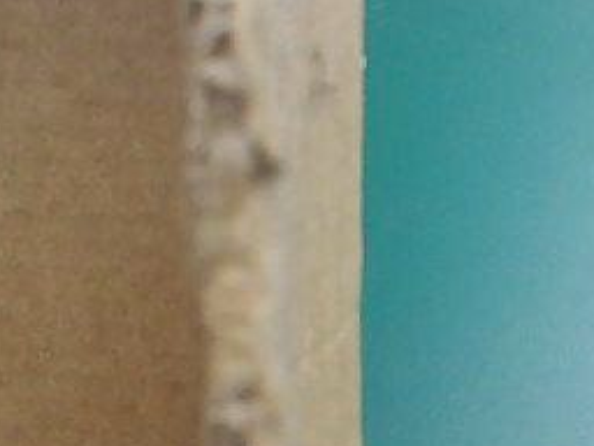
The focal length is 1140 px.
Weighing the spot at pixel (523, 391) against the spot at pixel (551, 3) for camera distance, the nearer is the spot at pixel (523, 391).
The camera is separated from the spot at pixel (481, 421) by 17.2in.
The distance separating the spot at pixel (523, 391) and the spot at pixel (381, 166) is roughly 4.7in.
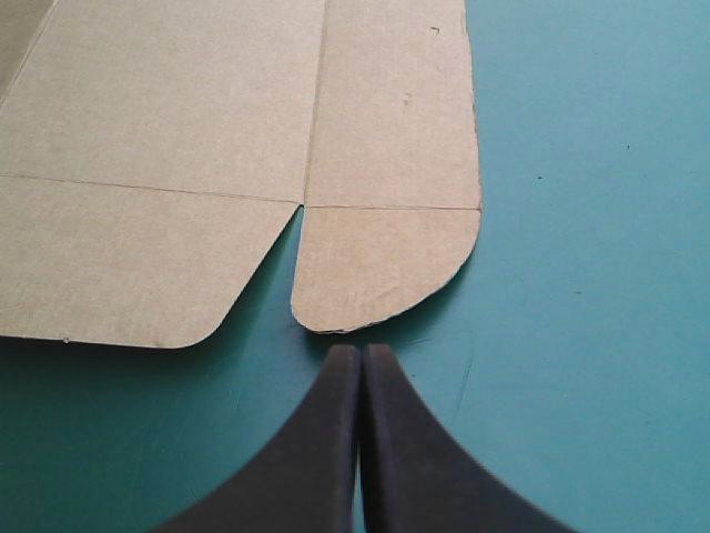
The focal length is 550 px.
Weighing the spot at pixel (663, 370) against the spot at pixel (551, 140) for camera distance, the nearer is the spot at pixel (663, 370).
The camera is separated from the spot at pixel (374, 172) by 12.4in.
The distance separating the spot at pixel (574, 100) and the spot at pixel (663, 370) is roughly 6.7in.
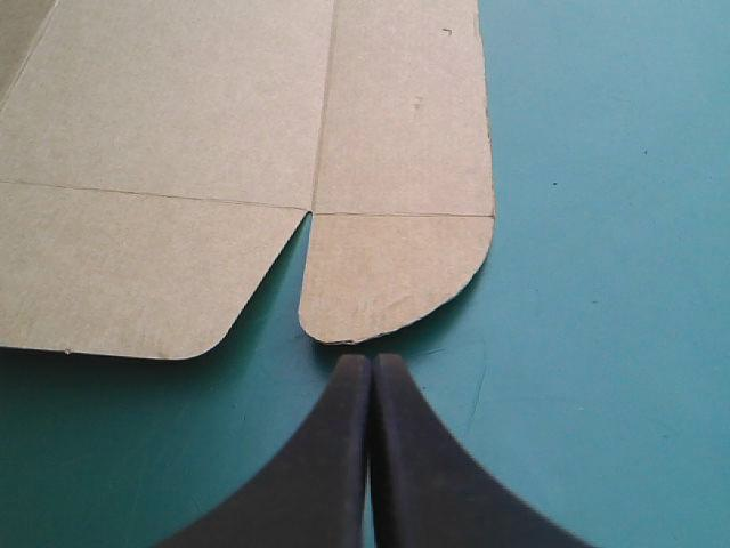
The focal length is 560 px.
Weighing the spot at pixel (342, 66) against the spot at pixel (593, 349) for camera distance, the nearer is the spot at pixel (593, 349).
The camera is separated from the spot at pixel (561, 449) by 9.3in.
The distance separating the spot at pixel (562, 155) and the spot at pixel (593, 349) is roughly 4.5in.
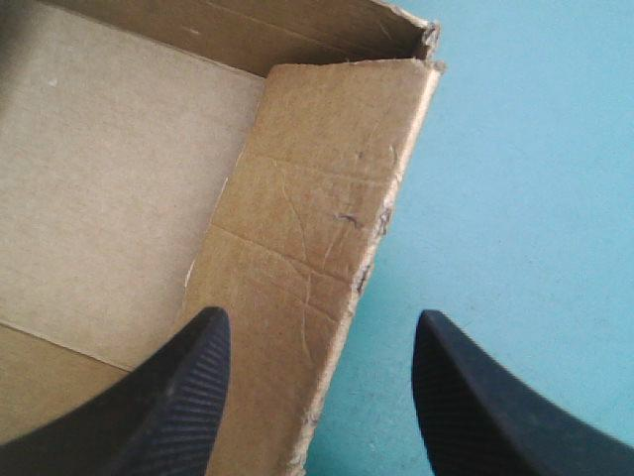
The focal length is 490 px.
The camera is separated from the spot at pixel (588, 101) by 10.8in.
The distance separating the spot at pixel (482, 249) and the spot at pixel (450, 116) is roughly 3.0in.
